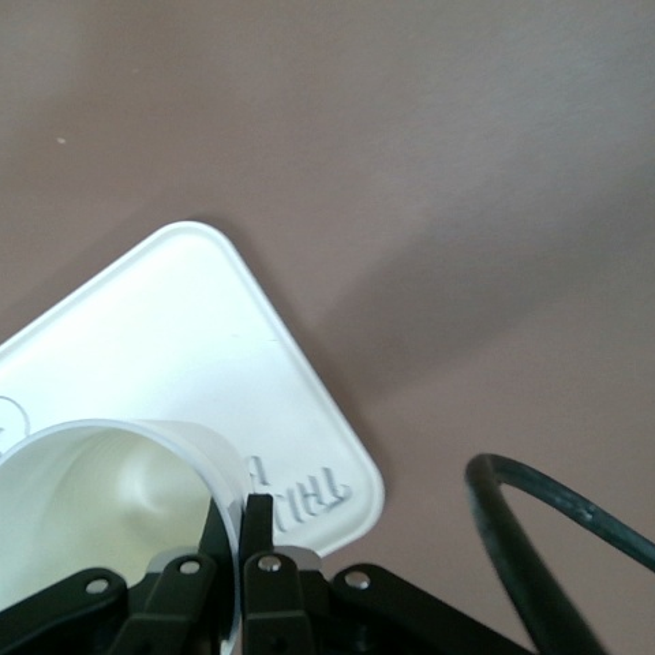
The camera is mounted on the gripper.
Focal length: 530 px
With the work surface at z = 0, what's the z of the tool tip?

The fingertips are 16.7 centimeters off the work surface.

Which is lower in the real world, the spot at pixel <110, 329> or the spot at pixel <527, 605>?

Of the spot at pixel <110, 329> and the spot at pixel <527, 605>, the spot at pixel <110, 329> is lower.

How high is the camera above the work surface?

The camera is 32.1 centimeters above the work surface.

